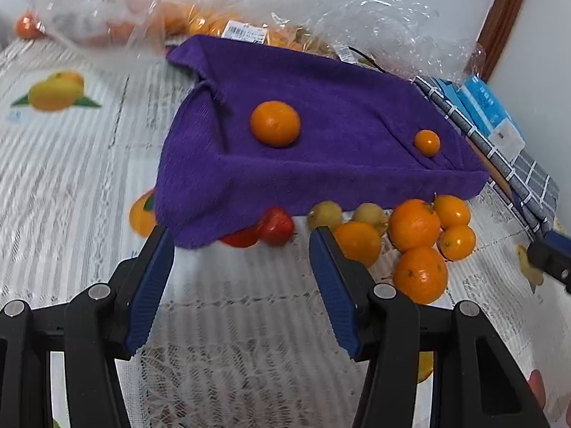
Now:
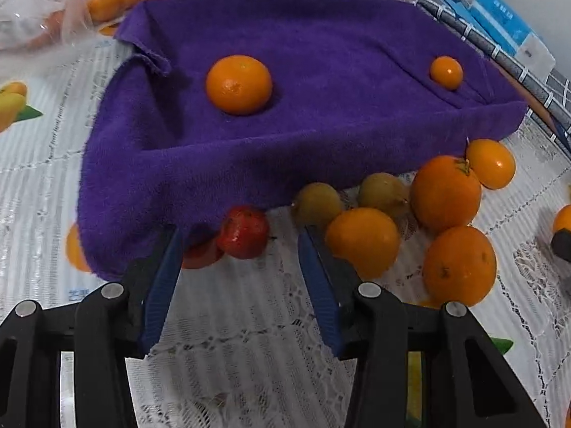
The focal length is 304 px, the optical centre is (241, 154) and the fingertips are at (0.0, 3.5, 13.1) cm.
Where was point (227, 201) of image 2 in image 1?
[268, 202]
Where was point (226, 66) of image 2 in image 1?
[269, 108]
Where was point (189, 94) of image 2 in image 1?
[232, 122]
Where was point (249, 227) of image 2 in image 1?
[283, 222]
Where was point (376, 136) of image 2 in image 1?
[368, 178]
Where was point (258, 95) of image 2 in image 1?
[290, 134]
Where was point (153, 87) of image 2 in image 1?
[215, 111]
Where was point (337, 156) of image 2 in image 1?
[341, 187]
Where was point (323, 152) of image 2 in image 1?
[334, 182]
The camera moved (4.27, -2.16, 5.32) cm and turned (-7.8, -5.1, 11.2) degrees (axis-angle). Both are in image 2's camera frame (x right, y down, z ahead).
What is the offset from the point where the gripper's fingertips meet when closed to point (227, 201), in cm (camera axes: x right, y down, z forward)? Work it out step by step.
Same point in image 1: (268, 202)
Lens distortion: small
Corrected for the turn = (268, 202) rotated by (7.8, 5.1, -11.2) degrees = (300, 152)
Parallax in x = 300 - 227 = 73 px
Pixels from centre = 300 - 241 = 59 px
Depth = (focal length · move right - pixels from centre · move ahead) / parallax = (304 · 4.27 - 59 · 5.32) / 73 = (1298.08 - 313.88) / 73 = 984.2 / 73 = 13.5 cm
Right of the camera = (x - centre x) · depth / focal length = (227 - 241) · 13.5 / 304 = -0.6 cm
Down from the camera = (y - centre y) · depth / focal length = (201 - 154) · 13.5 / 304 = 2.1 cm
From the fingertips = (right, down, depth) - fingertips = (-0.6, 2.1, 13.5) - (0.0, 3.5, 13.1) = (-0.6, -1.4, 0.4) cm
If I closed now, would that point be between the fingertips? maybe
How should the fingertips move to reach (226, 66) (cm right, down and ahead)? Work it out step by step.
Same point in image 1: (269, 108)
Lens distortion: small
Corrected for the turn = (269, 108) rotated by (7.8, 5.1, -11.2) degrees = (284, 56)
Parallax in x = 284 - 226 = 58 px
Pixels from centre = 284 - 241 = 43 px
Depth = (focal length · move right - pixels from centre · move ahead) / parallax = (304 · 4.27 - 43 · 5.32) / 58 = (1298.08 - 228.76) / 58 = 1069.32 / 58 = 18.4 cm
Right of the camera ≈ -0.9 cm
Down from the camera ≈ -5.5 cm
From the fingertips = (right, down, depth) - fingertips = (-0.9, -5.5, 18.4) - (0.0, 3.5, 13.1) = (-0.9, -9.0, 5.3) cm
If I closed now, would that point be between the fingertips? no
